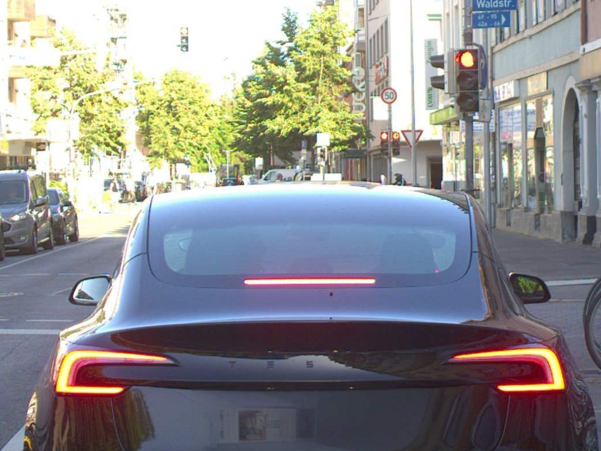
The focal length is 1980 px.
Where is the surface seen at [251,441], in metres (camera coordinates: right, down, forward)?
(-0.14, 0.62, 5.76)

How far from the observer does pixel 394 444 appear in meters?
5.73

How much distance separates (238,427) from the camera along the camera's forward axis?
575cm

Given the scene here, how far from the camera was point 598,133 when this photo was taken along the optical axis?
3928cm

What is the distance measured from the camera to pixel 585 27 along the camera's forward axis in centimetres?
4194

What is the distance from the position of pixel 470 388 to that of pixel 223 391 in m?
0.72

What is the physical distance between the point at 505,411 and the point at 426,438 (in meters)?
0.31

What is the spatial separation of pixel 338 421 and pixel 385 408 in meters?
0.14

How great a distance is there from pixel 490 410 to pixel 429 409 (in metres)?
0.22

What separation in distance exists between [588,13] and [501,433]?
36.3 meters

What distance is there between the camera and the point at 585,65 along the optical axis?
42.2m

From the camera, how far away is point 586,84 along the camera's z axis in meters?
42.0

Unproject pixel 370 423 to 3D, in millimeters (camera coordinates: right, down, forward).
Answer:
(202, 569, 5740)

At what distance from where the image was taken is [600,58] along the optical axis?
131ft

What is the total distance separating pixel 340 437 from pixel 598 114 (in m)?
34.1

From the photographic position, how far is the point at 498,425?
18.7 feet

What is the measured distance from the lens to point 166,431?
225 inches

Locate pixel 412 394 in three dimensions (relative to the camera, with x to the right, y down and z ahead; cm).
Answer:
(33, 48, 572)
